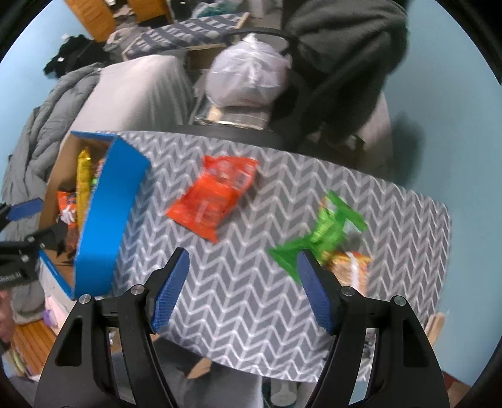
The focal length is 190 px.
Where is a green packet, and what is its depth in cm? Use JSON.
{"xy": [323, 235], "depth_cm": 22.6}
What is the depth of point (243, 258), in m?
0.290
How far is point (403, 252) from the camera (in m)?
0.248
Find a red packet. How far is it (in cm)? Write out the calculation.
Location: (213, 195)
Endpoints: (189, 230), (234, 156)
Apparent size = sqrt((234 - 189)^2 + (230 - 156)^2) = 87 px
Real size ≈ 13.4 cm
Depth = focal length * real size / apparent size = 190 * 13.4 / 87 = 29.3 cm
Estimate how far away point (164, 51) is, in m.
1.093
